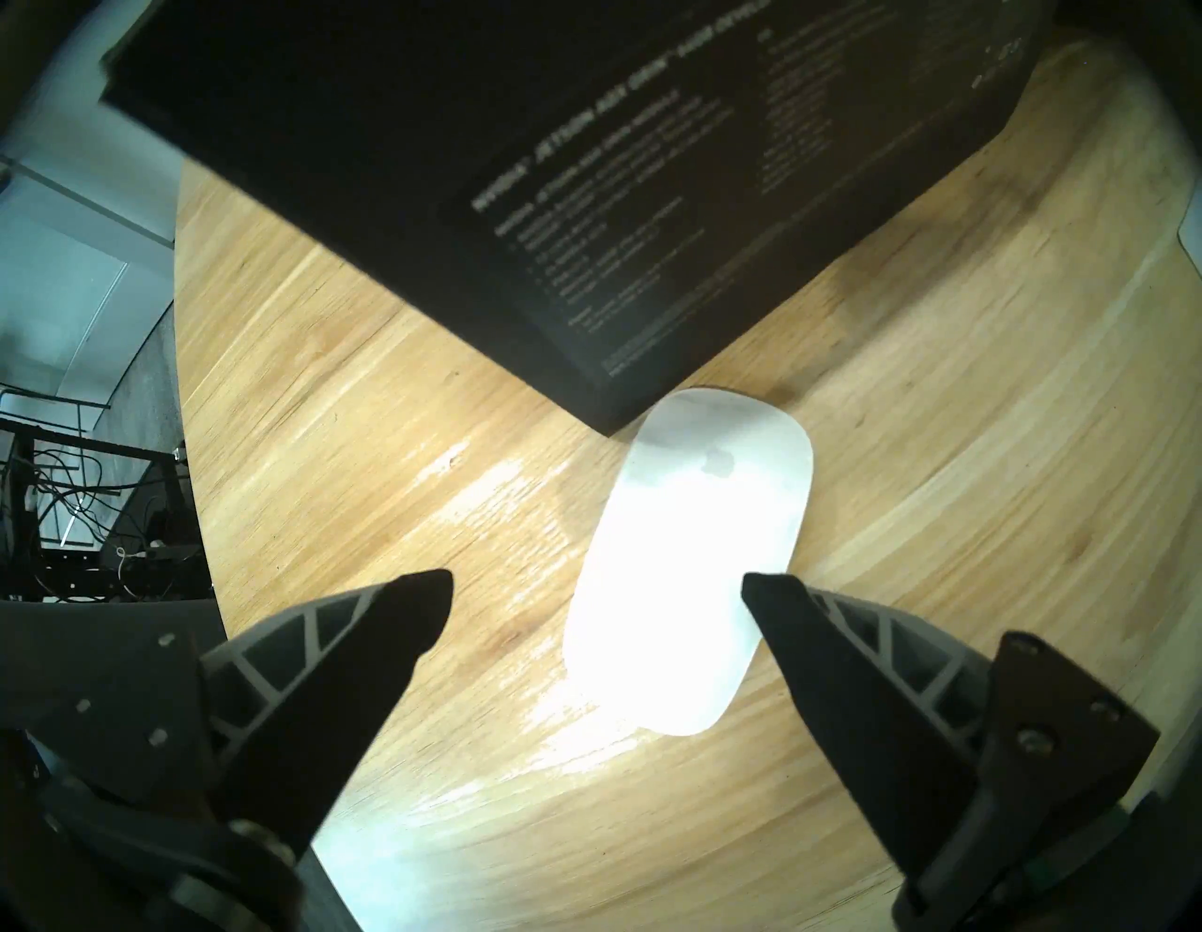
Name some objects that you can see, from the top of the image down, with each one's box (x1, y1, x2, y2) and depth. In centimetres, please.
1. black box: [106, 0, 1055, 433], 6.5 cm
2. white computer mouse: [563, 388, 813, 736], 13.7 cm

